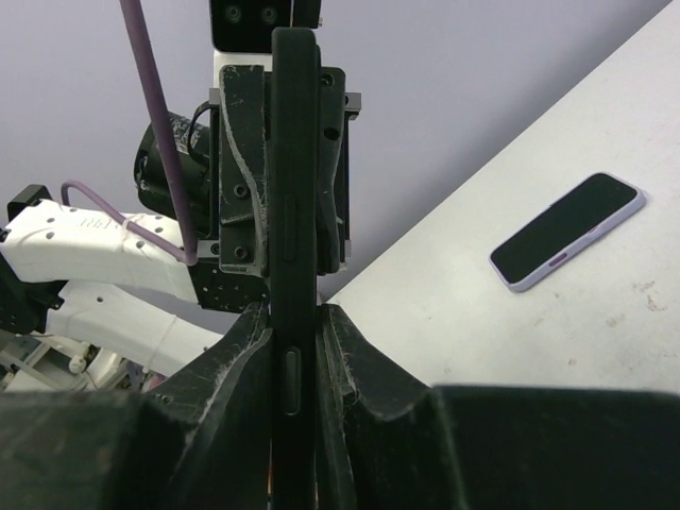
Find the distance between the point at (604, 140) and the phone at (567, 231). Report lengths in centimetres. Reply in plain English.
Straight-line distance, the point at (604, 140) to the phone at (567, 231): 14.7 cm.
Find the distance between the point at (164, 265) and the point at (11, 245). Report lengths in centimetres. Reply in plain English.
Straight-line distance, the point at (164, 265) to the point at (11, 245): 15.0 cm.
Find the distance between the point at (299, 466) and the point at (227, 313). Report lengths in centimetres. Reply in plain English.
Straight-line distance, the point at (299, 466) to the point at (227, 313): 73.0 cm.
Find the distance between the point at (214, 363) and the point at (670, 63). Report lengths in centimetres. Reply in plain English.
Straight-line distance, the point at (214, 363) to the point at (670, 63): 67.9 cm.
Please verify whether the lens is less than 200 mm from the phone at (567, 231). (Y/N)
N.
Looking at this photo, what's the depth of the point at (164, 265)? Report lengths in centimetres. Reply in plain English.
Measured from the camera, the point at (164, 265) is 35.7 cm away.
